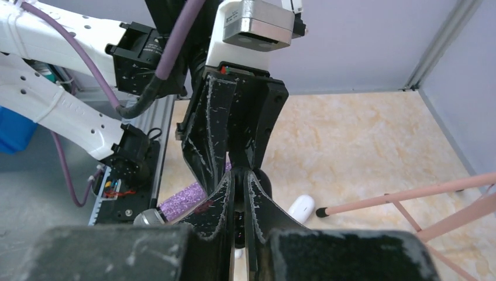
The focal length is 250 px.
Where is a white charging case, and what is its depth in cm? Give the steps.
Pixel: (300, 211)
Edges: (294, 202), (311, 214)
Span in pixels = sqrt((311 - 294)^2 + (214 - 202)^2) = 21 px
True span ≈ 4.0 cm
Depth = focal length * true span / span in pixels = 250 * 4.0 / 21 = 47.6 cm
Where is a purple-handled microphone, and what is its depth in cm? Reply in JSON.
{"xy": [172, 208], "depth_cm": 49.6}
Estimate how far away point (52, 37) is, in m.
0.266
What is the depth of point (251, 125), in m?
0.238
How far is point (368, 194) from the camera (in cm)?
54.8
